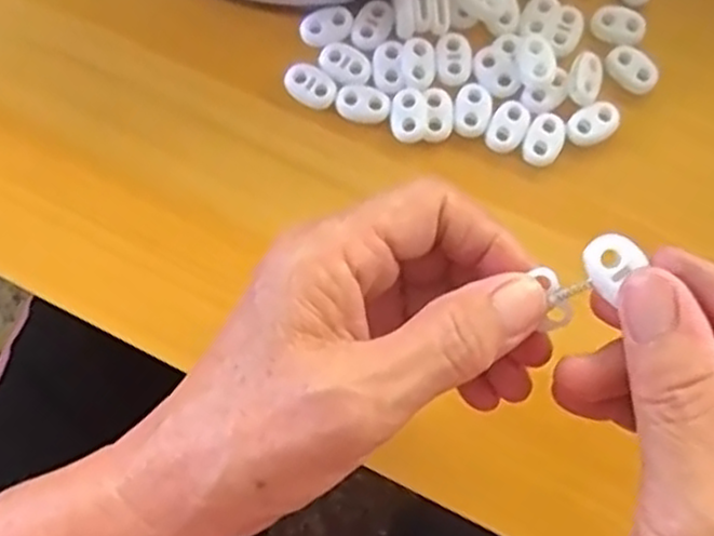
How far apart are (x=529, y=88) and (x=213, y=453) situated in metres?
0.203

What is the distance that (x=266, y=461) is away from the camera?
201 mm

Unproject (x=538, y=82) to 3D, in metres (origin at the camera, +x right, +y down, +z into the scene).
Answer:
(0.073, -0.075, 0.321)

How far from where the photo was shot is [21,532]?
0.217 m

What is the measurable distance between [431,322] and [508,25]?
0.173 m

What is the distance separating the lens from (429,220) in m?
0.225

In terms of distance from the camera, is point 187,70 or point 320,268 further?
point 187,70

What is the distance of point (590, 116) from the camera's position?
0.324 metres

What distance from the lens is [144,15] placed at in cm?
33.2

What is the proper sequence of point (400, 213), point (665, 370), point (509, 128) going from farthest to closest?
1. point (509, 128)
2. point (400, 213)
3. point (665, 370)

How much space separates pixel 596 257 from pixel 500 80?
0.129 meters

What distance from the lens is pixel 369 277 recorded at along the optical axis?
224mm

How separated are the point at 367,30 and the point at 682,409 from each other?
203mm

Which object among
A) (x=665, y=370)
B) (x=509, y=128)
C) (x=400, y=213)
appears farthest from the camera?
(x=509, y=128)

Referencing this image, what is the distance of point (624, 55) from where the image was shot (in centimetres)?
33.1

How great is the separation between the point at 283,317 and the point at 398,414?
4.0 centimetres

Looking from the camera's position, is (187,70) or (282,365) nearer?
(282,365)

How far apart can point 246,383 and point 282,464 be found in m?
0.023

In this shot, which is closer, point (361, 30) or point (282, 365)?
point (282, 365)

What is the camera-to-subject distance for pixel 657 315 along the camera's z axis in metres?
0.209

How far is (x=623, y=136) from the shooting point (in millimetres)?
328

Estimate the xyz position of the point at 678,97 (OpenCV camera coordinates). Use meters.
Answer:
(0.133, -0.070, 0.330)

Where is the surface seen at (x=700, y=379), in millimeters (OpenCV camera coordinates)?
(85, 28, 198)
